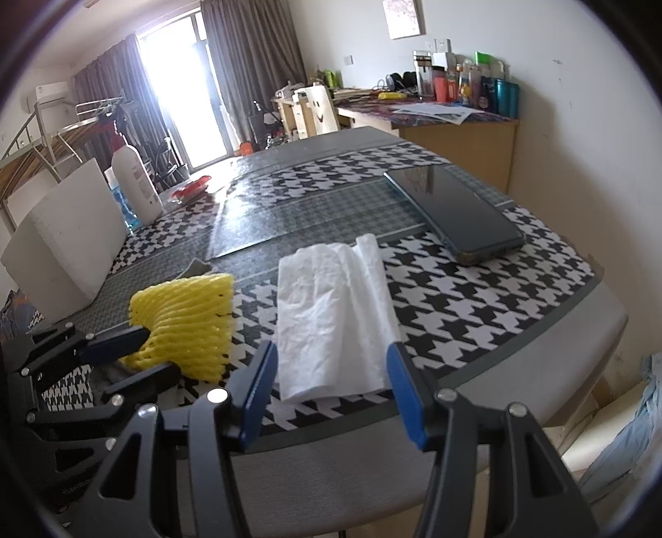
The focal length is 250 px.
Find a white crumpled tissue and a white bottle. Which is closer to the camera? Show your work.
White crumpled tissue: pixel (335, 319), depth ≈ 14.6 cm
White bottle: pixel (135, 182), depth ≈ 29.2 cm
Comparison: 14.6 < 29.2
Closer: white crumpled tissue
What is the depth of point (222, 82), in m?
2.427
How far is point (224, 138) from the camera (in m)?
3.120
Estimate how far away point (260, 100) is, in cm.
278.5
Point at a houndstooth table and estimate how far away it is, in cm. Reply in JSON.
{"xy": [497, 298], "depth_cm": 14.8}
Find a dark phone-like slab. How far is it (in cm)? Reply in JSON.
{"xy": [455, 211], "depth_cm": 19.9}
